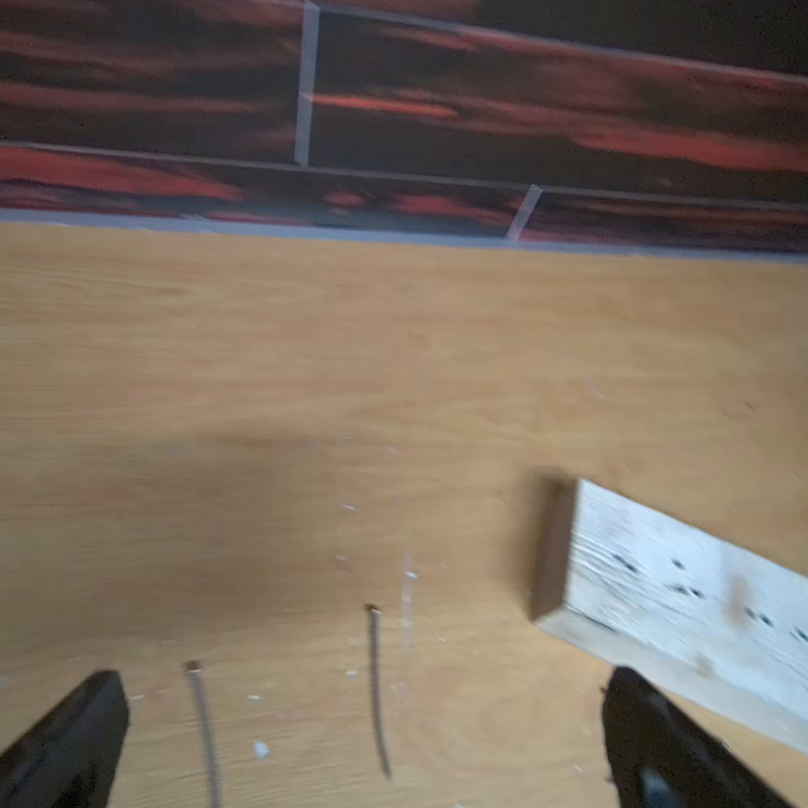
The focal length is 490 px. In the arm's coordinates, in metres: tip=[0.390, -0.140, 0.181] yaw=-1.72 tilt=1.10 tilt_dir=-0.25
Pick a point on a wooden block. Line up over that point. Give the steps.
Wooden block: at (730, 629)
Where the gripper would land: (283, 749)
Offset right in the picture ≈ 0.227 m
Offset up in the picture ≈ 0.049 m
Picture right, in the arm's axes = (cos(yaw), sin(yaw)) = (cos(-1.72), sin(-1.72)) = (-0.149, -0.989)
Picture up, in the arm's axes = (-sin(yaw), cos(yaw)) = (0.989, -0.149)
Move = offset right * picture right + offset up * picture up = 0.227 * (-0.149, -0.989) + 0.049 * (0.989, -0.149) = (0.015, -0.232) m
Target = tip + move = (0.390, -0.140) + (0.015, -0.232) = (0.405, -0.372) m
Length of the move = sqrt(0.015^2 + (-0.232)^2) = 0.232 m
Already lined up (within 0.02 m)? 0.232 >= 0.02, so no
